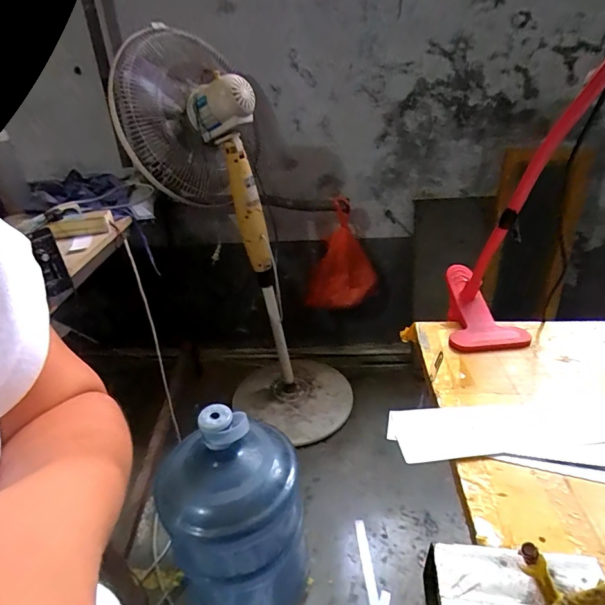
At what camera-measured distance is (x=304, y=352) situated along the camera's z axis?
1.557 m

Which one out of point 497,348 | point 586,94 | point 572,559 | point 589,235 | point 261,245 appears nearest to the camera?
point 572,559

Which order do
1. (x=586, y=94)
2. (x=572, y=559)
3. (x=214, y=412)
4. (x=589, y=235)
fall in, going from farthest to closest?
(x=589, y=235) → (x=214, y=412) → (x=586, y=94) → (x=572, y=559)

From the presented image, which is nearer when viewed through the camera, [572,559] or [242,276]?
[572,559]

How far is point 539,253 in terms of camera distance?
28.73 inches

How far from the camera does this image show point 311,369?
4.726 feet

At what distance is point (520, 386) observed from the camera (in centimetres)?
33.3

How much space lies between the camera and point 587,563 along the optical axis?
0.678 ft

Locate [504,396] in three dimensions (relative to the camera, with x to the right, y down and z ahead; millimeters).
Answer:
(159, 74, 323)

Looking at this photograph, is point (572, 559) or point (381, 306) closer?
point (572, 559)

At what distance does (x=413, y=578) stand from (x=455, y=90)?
1.252 metres

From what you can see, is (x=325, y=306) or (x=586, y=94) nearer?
(x=586, y=94)

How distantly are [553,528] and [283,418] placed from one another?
105.0 centimetres

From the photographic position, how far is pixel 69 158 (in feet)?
4.334

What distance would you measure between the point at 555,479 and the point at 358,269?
1129mm

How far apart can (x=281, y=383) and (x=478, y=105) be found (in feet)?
3.436

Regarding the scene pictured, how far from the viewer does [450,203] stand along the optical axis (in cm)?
130.5

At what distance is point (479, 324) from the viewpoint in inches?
15.87

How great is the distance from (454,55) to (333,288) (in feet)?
2.561

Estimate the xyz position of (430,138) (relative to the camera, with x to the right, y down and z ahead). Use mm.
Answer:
(389, -496, 1239)

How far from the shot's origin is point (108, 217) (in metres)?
0.828

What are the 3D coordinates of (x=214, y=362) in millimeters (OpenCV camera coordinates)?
(-334, 227, 1548)

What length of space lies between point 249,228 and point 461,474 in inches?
35.16
